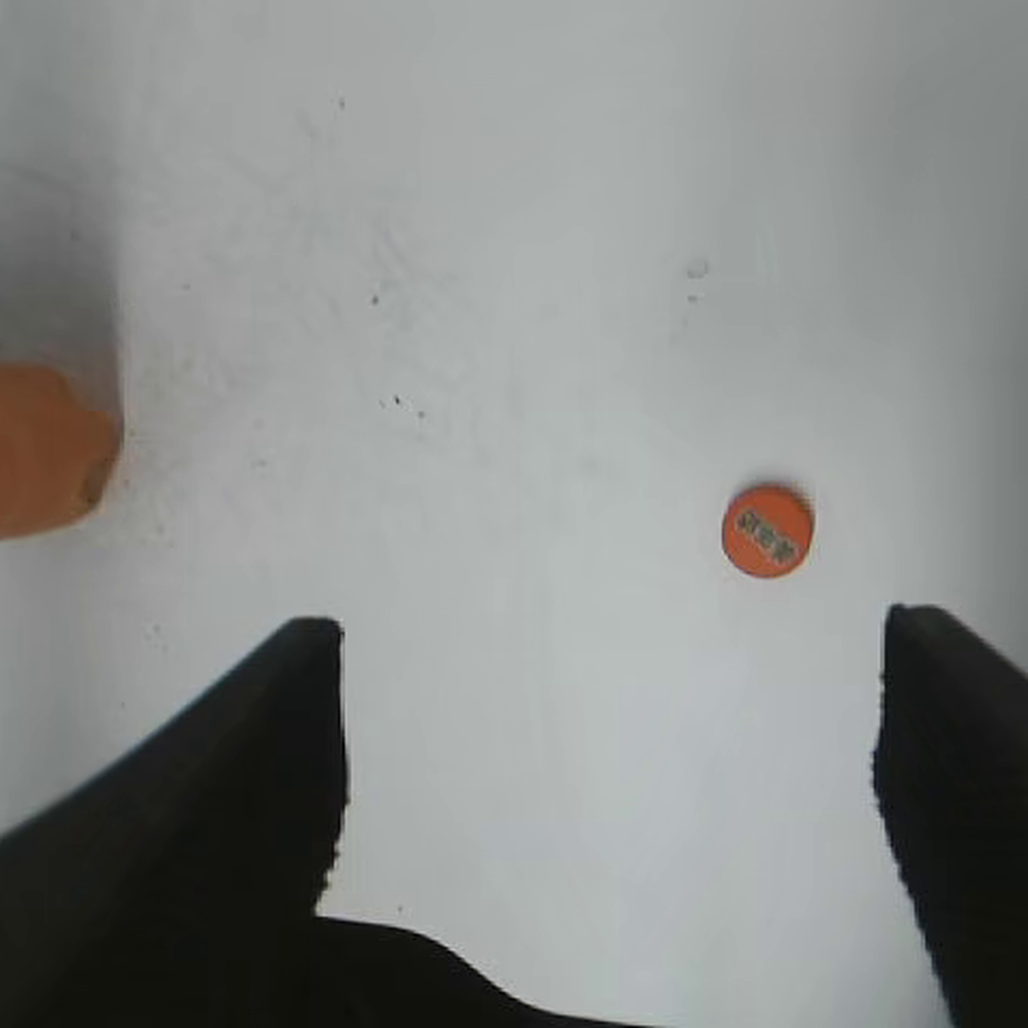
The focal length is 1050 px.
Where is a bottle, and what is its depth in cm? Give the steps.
Location: (22, 450)
Edges: (26, 365), (26, 534)
Span in pixels = 534 − 365 = 169 px
Physical span ≈ 6.0 cm
Distance = focal length × physical span ÷ span in pixels = 1050 × 6.0 ÷ 169 = 37.3 cm
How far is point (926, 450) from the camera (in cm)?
33.2
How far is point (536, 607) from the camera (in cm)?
36.1
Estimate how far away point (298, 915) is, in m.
0.105
